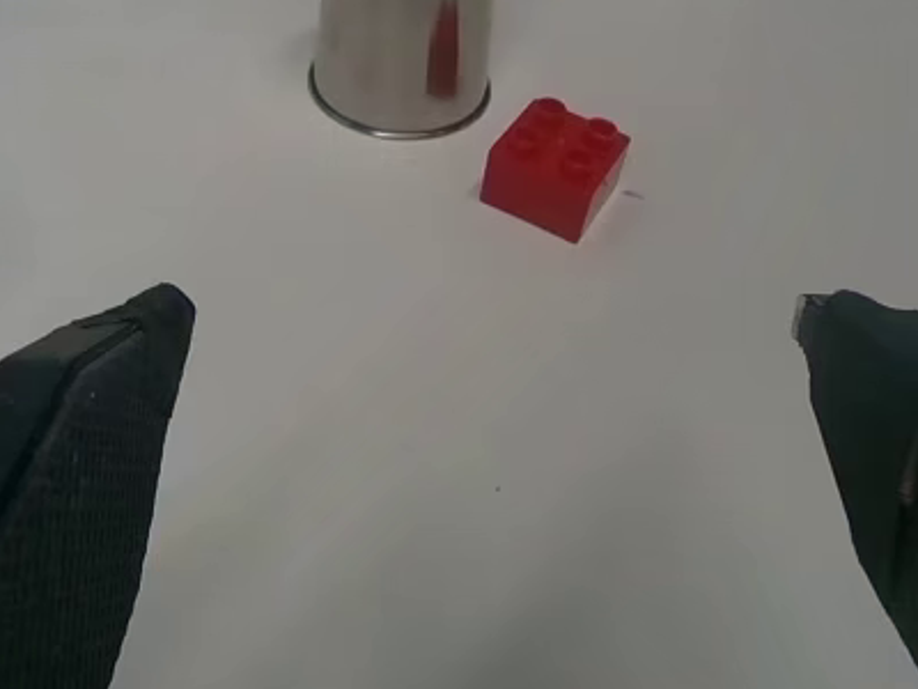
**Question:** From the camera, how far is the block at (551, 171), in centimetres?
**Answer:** 24.4 centimetres

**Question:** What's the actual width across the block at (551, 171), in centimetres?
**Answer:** 3.4 centimetres

